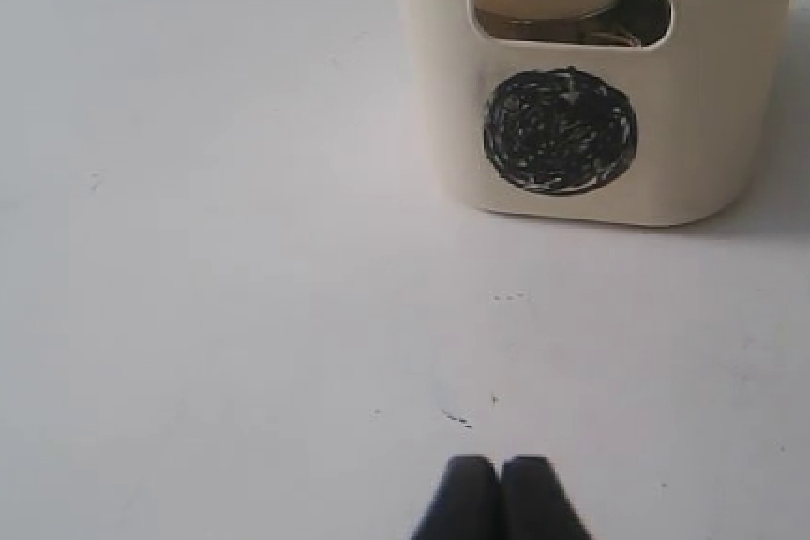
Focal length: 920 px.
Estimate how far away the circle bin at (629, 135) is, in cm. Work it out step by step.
Real span ≈ 15.1 cm
Edges: (409, 47), (779, 47)
Span in the image = 779 − 409 = 370 px
Distance from the camera = focal length × real span ÷ span in the image = 920 × 15.1 ÷ 370 = 37.5 cm
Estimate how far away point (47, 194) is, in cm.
46.8
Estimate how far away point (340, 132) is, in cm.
50.9
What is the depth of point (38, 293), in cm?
40.4
